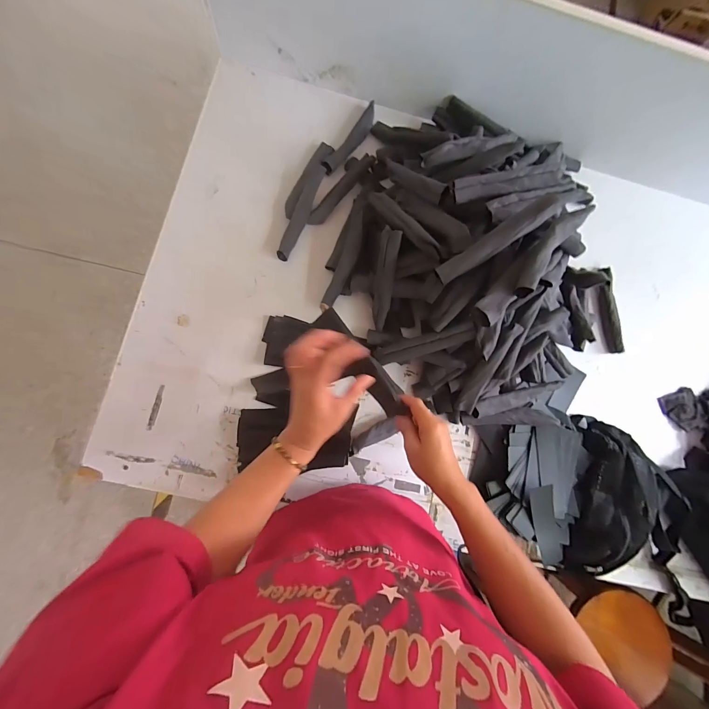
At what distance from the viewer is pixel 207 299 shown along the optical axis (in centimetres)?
64.3

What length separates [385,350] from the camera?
63.0 cm

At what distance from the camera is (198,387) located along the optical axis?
0.618m

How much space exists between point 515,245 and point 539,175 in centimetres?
10.9

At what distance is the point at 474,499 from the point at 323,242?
536 millimetres

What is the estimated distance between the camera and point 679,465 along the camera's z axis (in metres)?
0.719

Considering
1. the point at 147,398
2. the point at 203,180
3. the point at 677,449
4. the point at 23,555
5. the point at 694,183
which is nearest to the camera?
the point at 147,398

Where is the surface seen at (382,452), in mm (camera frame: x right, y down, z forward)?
(54, 188, 643)

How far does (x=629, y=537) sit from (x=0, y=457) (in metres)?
1.965

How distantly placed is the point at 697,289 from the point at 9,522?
7.726 feet

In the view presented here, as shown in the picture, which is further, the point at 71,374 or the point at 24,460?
the point at 71,374

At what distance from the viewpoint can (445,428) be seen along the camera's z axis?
17.76 inches

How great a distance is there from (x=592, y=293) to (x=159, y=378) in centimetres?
88.1

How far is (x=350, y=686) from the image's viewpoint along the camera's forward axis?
0.201 m

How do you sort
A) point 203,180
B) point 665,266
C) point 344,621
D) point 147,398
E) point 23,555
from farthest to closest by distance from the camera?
point 23,555, point 665,266, point 203,180, point 147,398, point 344,621

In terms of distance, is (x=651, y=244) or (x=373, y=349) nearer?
(x=373, y=349)

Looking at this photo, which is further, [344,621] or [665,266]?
[665,266]

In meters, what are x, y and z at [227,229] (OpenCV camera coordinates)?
(-0.251, -0.247, 0.662)

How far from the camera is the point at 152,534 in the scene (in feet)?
1.030

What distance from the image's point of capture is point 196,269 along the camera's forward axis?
64.9cm

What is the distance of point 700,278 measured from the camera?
0.909 meters

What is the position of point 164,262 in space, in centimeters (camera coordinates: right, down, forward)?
(-36.2, -17.4, 63.7)

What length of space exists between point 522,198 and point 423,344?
0.905ft
